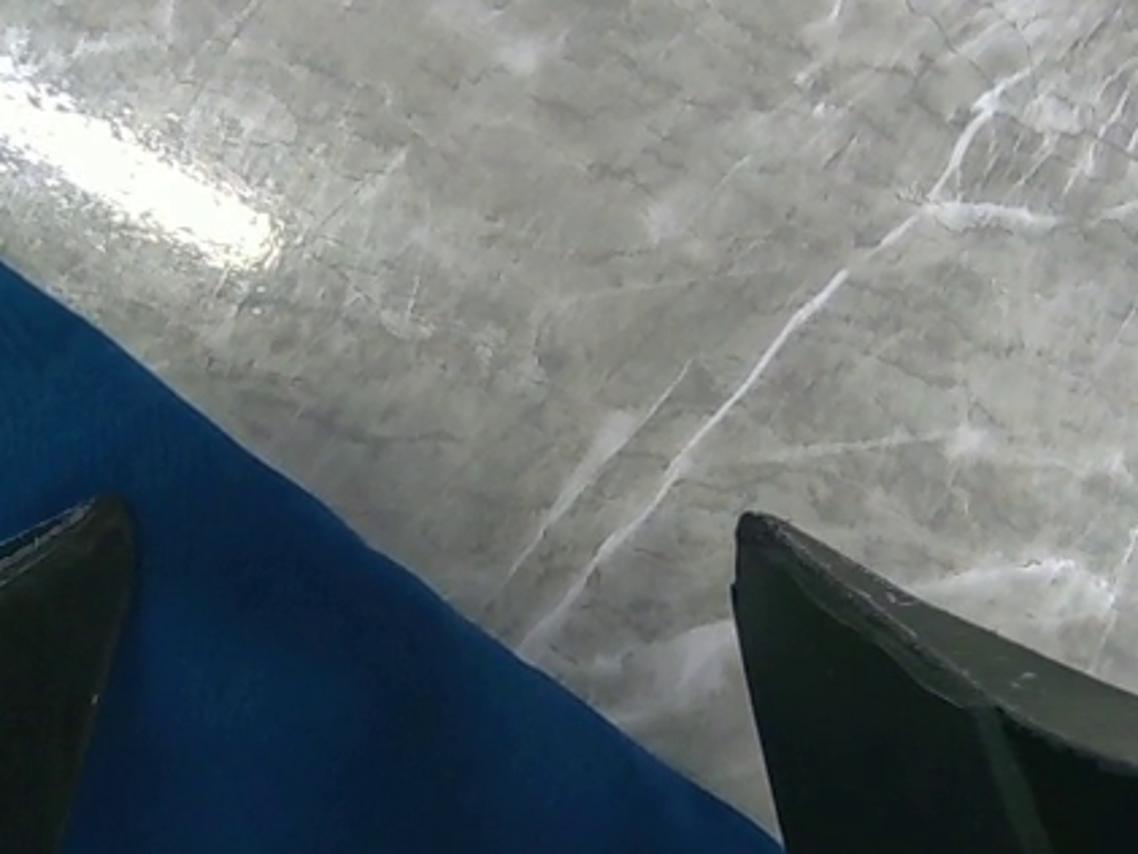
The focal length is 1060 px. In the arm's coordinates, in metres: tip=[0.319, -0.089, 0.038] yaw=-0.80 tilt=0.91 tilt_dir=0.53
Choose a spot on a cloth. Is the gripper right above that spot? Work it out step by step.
Cloth: pixel (355, 831)
Where the gripper would land: (387, 511)
Error right in the image ~ -0.007 m
Error up in the image ~ -0.049 m
Image right, in the arm's axes = (cos(yaw), sin(yaw)) = (cos(-0.80), sin(-0.80)) = (0.697, -0.717)
Image up, in the arm's axes = (-sin(yaw), cos(yaw)) = (0.717, 0.697)
Move = error right * image right + error up * image up = -0.007 * (0.697, -0.717) + (-0.049) * (0.717, 0.697) = (-0.040, -0.029) m
Goal = tip + move = (0.319, -0.089) + (-0.040, -0.029) = (0.279, -0.118) m
Distance to move = sqrt((-0.040)**2 + (-0.029)**2) = 0.049 m
Lined up (within 0.02 m)? 0.049 >= 0.02, so no
